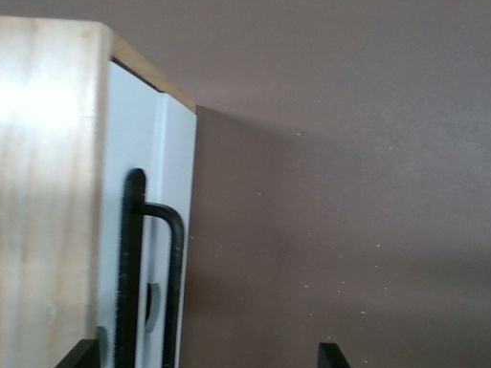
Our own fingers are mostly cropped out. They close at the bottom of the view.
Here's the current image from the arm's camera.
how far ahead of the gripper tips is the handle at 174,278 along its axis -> About 6.4 centimetres.
